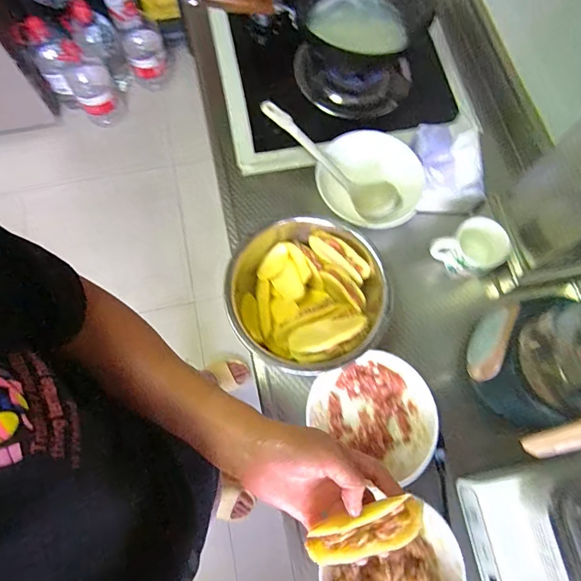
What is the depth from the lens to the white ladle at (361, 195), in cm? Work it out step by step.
Edges: (260, 108), (401, 204)
True size across the line of sight ≈ 28.3 cm
Size in the image = sqrt((401 - 260)^2 + (204 - 108)^2) = 171 px
Focal length ≈ 390 px
Distance = focal length * true size / size in the image = 390 * 28.3 / 171 = 64.5 cm
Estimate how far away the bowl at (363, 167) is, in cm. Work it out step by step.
Edges: (315, 180), (425, 180)
True size across the line of sight ≈ 19.2 cm
Size in the image = 425 - 315 = 110 px
Distance = focal length * true size / size in the image = 390 * 19.2 / 110 = 68.1 cm
